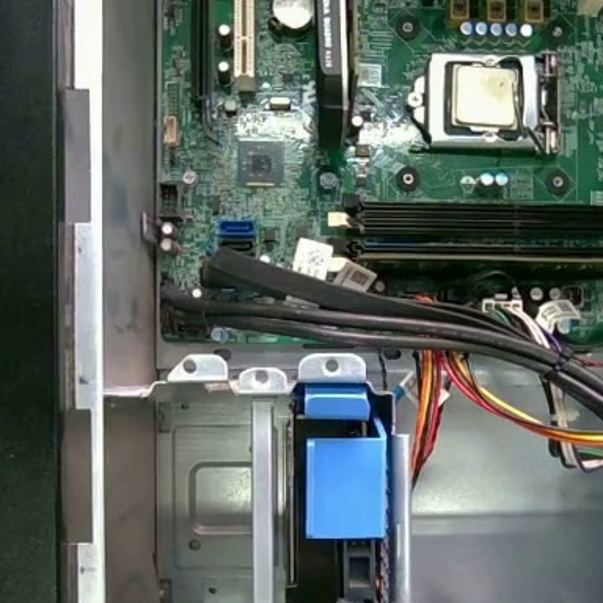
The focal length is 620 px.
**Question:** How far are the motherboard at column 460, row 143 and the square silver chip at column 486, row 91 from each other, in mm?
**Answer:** Approximately 28 millimeters.

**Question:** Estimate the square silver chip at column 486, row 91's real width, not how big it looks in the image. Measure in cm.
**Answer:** The square silver chip at column 486, row 91: about 3.2 centimeters.

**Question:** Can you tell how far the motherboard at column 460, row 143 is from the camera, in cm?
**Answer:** Around 30.0 centimeters.

